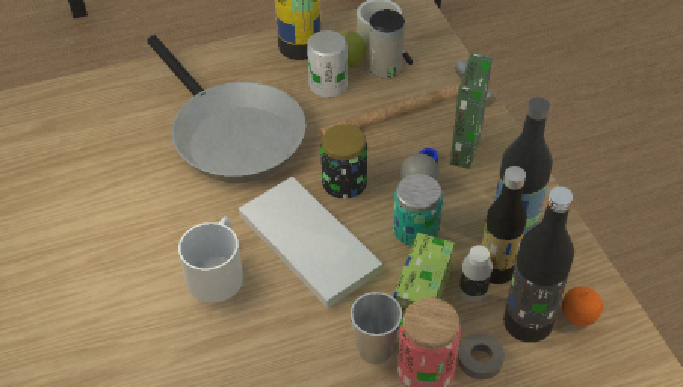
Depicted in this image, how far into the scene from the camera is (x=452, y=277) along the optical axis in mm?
1483

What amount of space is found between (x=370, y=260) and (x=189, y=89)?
20.11 inches

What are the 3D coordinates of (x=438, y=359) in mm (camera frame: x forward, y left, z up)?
(1264, -135, -228)

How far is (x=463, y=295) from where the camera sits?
1453mm

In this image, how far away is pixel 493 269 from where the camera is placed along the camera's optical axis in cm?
144.7

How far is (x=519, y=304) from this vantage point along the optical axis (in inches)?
52.99

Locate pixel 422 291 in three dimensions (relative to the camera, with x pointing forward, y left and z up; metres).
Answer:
(1.377, -0.121, -0.146)

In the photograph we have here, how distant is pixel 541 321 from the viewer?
135.7 cm

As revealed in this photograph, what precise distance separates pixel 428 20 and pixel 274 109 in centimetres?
41.2

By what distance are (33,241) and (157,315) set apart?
0.892 feet

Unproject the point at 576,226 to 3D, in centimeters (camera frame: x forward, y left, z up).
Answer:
(155.0, -39.7, -5.5)

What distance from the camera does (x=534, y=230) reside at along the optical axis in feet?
4.147

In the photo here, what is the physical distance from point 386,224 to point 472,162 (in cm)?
20.9

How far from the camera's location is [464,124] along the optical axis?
1.560 m

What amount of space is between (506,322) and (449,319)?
178mm

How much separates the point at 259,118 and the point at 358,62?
23.3 centimetres

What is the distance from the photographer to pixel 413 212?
4.787 feet

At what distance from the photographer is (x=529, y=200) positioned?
1.412 metres
